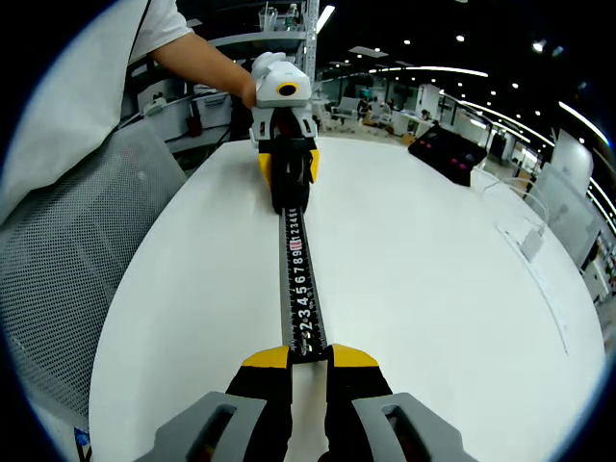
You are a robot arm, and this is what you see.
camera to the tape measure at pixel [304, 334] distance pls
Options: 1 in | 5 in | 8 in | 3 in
5 in

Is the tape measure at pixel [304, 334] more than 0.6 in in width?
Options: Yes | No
Yes

